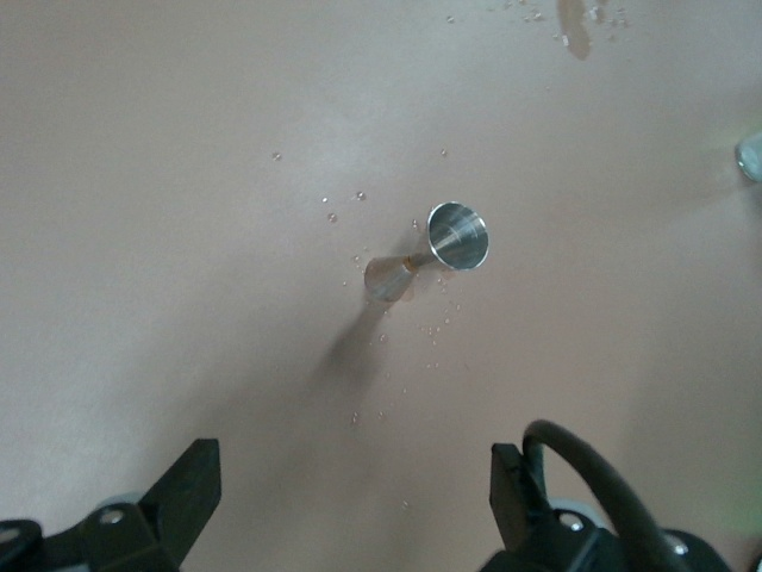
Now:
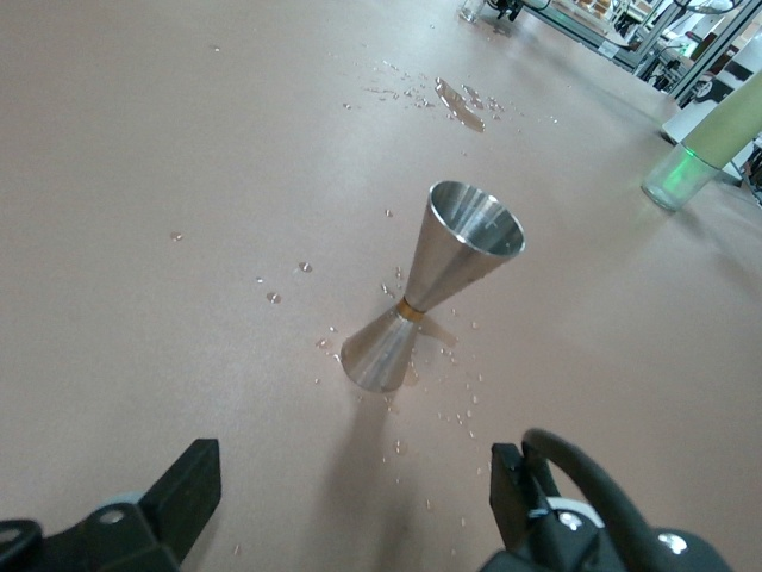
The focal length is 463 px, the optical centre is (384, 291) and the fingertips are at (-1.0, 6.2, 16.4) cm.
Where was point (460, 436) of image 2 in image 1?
[425, 342]
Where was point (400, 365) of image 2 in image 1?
[400, 289]
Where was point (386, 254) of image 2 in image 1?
[427, 192]
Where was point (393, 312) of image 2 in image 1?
[401, 260]
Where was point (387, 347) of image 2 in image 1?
[393, 278]
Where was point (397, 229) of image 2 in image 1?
[445, 169]
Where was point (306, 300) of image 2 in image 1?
[354, 223]
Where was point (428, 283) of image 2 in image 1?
[423, 253]
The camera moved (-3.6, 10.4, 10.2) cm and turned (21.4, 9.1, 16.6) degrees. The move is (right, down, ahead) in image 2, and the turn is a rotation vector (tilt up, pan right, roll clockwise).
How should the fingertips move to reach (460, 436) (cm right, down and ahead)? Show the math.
In image 1: (425, 342)
Lens distortion: small
Without the rotation = (425, 342) rotated by (-21.4, -9.1, -16.6) degrees = (393, 526)
Parallax in y = 526 - 436 = 90 px
Pixels from centre = 526 - 291 = 235 px
Depth = (focal length * move down - pixels from centre * move ahead) / parallax = (463 * 10.4 - 235 * 10.2) / 90 = (4815.2 - 2397) / 90 = 2418.2 / 90 = 26.9 cm
Right of the camera = (x - centre x) * depth / focal length = (460 - 384) * 26.9 / 463 = 4.4 cm
Down from the camera = (y - centre y) * depth / focal length = (436 - 291) * 26.9 / 463 = 8.4 cm
From the fingertips = (right, down, depth) - fingertips = (4.4, 8.4, 26.9) - (-1.0, 6.2, 16.4) = (5.4, 2.2, 10.5) cm
Between the fingers? no
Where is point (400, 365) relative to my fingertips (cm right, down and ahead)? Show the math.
In image 1: (400, 289)
Lens distortion: small
Without the rotation = (400, 289) rotated by (-21.4, -9.1, -16.6) degrees = (350, 475)
Parallax in y = 475 - 365 = 110 px
Pixels from centre = 475 - 291 = 184 px
Depth = (focal length * move down - pixels from centre * move ahead) / parallax = (463 * 10.4 - 184 * 10.2) / 110 = (4815.2 - 1876.8) / 110 = 2938.4 / 110 = 26.7 cm
Right of the camera = (x - centre x) * depth / focal length = (400 - 384) * 26.7 / 463 = 0.9 cm
Down from the camera = (y - centre y) * depth / focal length = (365 - 291) * 26.7 / 463 = 4.3 cm
From the fingertips = (right, down, depth) - fingertips = (0.9, 4.3, 26.7) - (-1.0, 6.2, 16.4) = (1.9, -1.9, 10.3) cm
Between the fingers? no
